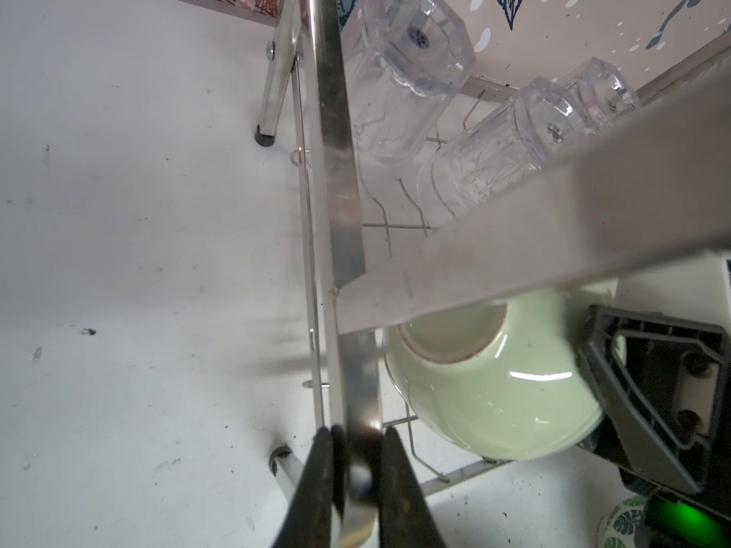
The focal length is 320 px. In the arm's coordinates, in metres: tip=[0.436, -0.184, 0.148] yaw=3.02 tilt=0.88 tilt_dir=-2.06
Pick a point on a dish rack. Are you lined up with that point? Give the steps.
Dish rack: at (348, 181)
Spot straight below the gripper: (352, 443)
Gap right in the image ≈ -0.008 m
Gap up in the image ≈ 0.075 m
Image right, in the arm's axes = (cos(yaw), sin(yaw)) = (cos(3.02), sin(3.02)) = (-0.993, 0.121)
Image up, in the arm's axes = (-sin(yaw), cos(yaw)) = (-0.121, -0.993)
Move = gap right × image right + gap up × image up = -0.008 × (-0.993, 0.121) + 0.075 × (-0.121, -0.993) = (-0.001, -0.075) m
Goal = tip + move = (0.436, -0.184) + (-0.001, -0.075) = (0.435, -0.259) m
Distance to move = √((-0.001)² + (-0.075)²) = 0.075 m
Lined up (within 0.02 m)? 0.075 ≥ 0.02, so no
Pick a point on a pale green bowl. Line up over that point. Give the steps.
Pale green bowl: at (481, 395)
Spot straight below the gripper: (352, 443)
Gap right in the image ≈ 0.056 m
Gap up in the image ≈ 0.011 m
Image right, in the arm's axes = (cos(yaw), sin(yaw)) = (cos(3.02), sin(3.02)) = (-0.993, 0.121)
Image up, in the arm's axes = (-sin(yaw), cos(yaw)) = (-0.121, -0.993)
Move = gap right × image right + gap up × image up = 0.056 × (-0.993, 0.121) + 0.011 × (-0.121, -0.993) = (-0.057, -0.004) m
Goal = tip + move = (0.436, -0.184) + (-0.057, -0.004) = (0.379, -0.188) m
Distance to move = √((-0.057)² + (-0.004)²) = 0.057 m
Lined up before moving (within 0.02 m)? 0.057 ≥ 0.02, so no
